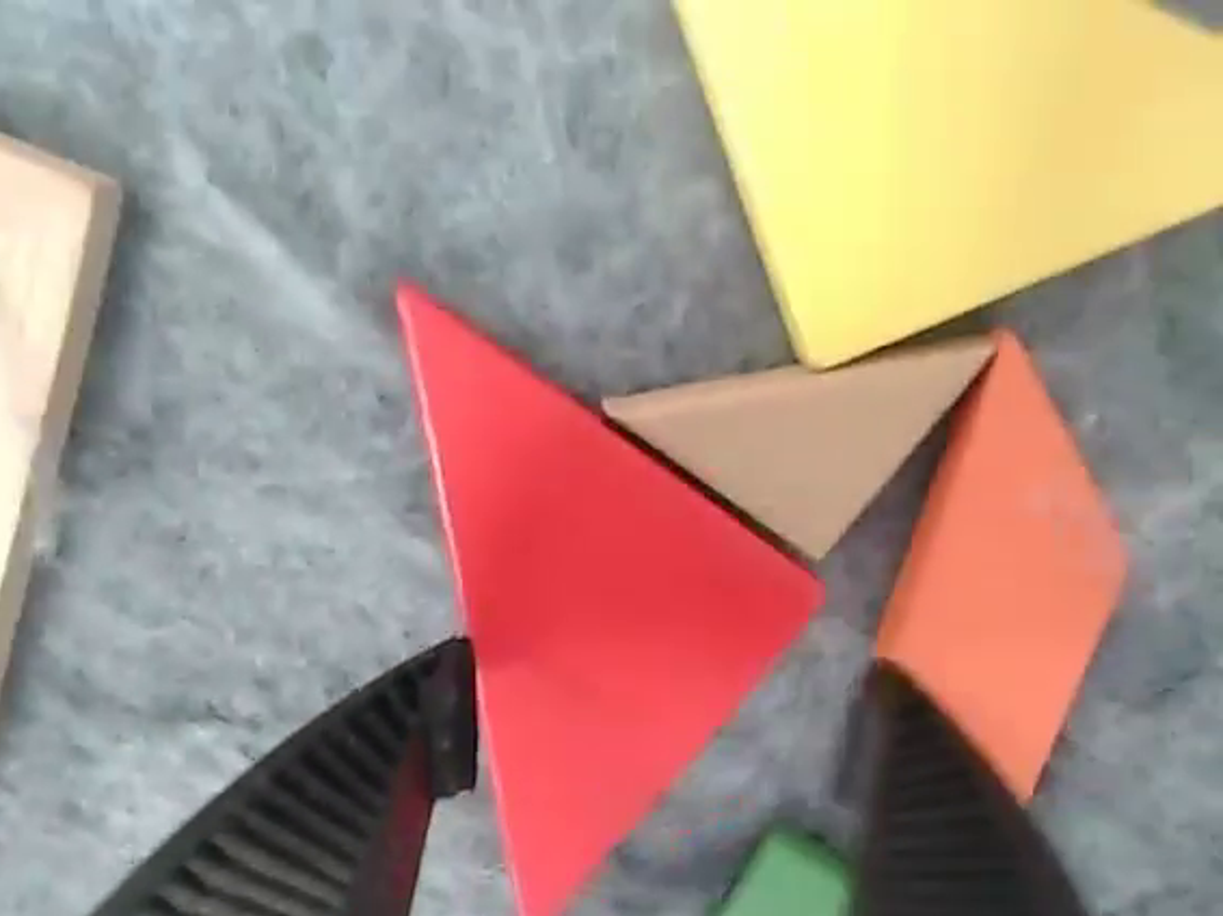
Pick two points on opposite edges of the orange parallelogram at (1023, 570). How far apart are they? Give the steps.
Physical span: about 2.8 cm
Edge pixels: (913, 532), (1115, 603)
Span in the image = sqrt((1115 - 913)^2 + (603 - 532)^2) = 214 px
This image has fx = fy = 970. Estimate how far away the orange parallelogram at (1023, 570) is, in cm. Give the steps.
Distance from the camera = focal length * physical span / span in the image = 970 * 2.8 / 214 = 12.7 cm
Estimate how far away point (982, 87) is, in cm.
10.9
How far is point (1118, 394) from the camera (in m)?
0.13
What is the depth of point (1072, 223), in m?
0.11
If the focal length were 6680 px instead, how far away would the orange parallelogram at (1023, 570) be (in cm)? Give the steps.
Distance from the camera = focal length * physical span / span in the image = 6680 * 2.8 / 214 = 87.4 cm
